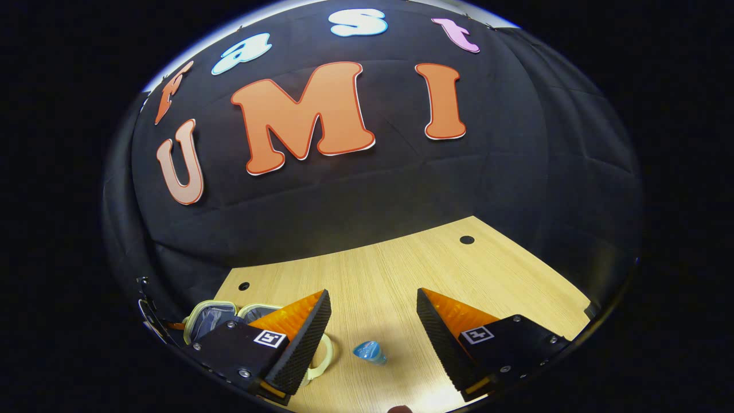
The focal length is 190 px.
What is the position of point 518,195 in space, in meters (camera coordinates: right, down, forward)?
(0.699, -0.085, 0.645)

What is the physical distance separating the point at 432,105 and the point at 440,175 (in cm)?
24.9

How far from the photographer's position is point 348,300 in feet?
1.397

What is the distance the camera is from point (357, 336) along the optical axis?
31.0cm

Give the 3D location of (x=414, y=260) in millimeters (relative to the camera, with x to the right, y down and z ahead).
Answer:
(140, 170, 528)

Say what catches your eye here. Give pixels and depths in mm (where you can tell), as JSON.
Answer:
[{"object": "table", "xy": [401, 275], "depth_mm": 481}, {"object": "small bottle", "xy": [369, 351]}]

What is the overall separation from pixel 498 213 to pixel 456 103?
566 mm

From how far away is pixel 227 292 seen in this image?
472 mm

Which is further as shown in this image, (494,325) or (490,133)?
(490,133)

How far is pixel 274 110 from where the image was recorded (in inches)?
14.04

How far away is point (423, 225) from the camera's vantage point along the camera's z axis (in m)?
0.637

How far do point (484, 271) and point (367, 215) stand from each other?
40.0cm

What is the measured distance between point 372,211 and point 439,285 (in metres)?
0.316

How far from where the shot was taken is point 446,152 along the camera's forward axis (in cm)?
50.8

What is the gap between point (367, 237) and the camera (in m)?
0.622

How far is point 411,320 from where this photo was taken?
33.0 centimetres

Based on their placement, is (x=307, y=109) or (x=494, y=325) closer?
(x=494, y=325)

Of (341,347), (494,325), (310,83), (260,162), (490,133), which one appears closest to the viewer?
(494,325)
